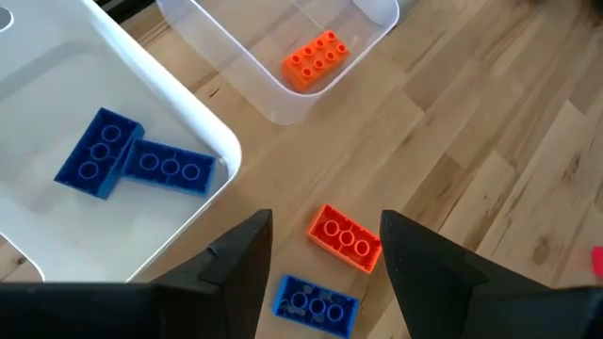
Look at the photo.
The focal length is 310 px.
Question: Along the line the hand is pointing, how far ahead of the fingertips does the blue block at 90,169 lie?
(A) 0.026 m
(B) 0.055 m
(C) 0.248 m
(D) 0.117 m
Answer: (D)

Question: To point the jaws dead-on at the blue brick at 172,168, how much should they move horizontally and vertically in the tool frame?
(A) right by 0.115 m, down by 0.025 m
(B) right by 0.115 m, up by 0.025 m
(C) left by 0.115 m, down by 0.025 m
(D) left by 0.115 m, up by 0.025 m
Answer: (C)

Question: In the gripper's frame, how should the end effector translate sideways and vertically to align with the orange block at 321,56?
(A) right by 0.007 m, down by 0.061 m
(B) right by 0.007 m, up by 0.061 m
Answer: (B)

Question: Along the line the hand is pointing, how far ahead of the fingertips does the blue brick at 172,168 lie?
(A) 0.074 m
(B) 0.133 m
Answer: (B)

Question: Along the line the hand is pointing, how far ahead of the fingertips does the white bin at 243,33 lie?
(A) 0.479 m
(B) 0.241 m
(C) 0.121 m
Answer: (B)

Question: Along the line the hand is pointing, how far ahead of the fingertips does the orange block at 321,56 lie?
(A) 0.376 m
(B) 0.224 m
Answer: (B)

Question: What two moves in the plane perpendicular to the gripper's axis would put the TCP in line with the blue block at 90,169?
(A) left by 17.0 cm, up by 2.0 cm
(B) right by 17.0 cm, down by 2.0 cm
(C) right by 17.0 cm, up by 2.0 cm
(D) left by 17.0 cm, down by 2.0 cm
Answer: (D)

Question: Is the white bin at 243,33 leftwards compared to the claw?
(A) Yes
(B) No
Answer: (A)

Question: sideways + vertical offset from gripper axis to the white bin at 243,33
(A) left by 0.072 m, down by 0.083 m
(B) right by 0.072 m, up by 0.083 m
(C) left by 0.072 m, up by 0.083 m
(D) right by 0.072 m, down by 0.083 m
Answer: (C)

